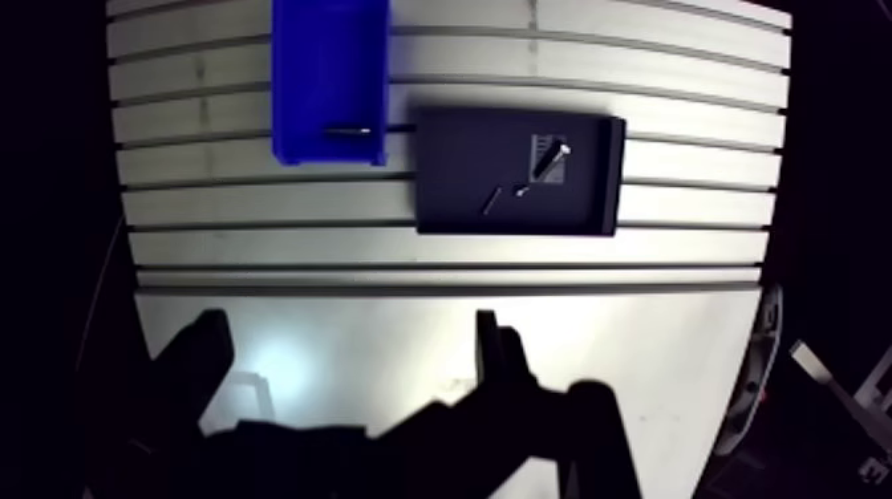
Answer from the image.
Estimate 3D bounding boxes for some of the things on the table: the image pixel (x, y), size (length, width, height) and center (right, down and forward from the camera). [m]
- black tray: [474, 165]; [0.209, 0.128, 0.025]; [0.075, -0.077, 0.509] m

